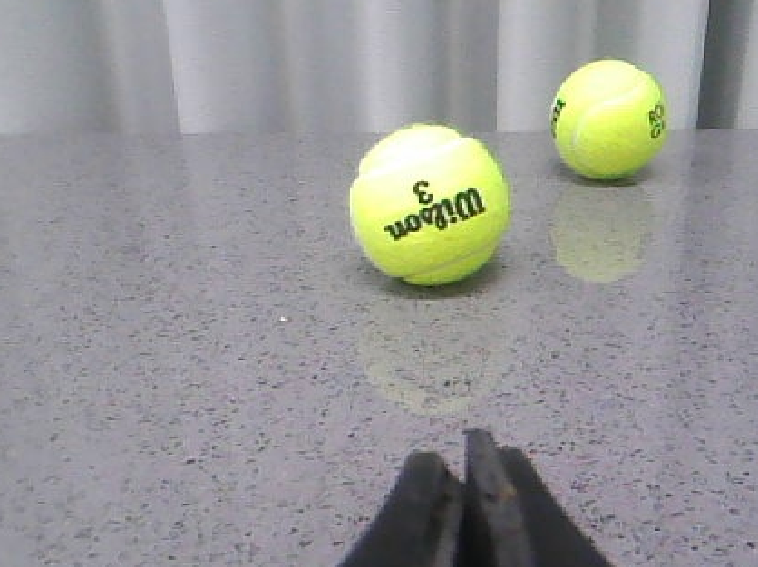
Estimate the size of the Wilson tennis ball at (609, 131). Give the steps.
Physical span ≈ 6.7 cm
Opposite edges: (609, 60), (609, 178)
Span in the image = 178 - 60 = 118 px
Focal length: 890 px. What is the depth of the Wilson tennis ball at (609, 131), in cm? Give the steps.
Distance from the camera = focal length · physical span / span in the image = 890 · 6.7 / 118 = 50.5 cm
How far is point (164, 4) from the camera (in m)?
0.628
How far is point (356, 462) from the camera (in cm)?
27.3
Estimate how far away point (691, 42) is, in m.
0.635
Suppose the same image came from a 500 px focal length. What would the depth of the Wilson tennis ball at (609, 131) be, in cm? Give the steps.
Distance from the camera = focal length · physical span / span in the image = 500 · 6.7 / 118 = 28.4 cm
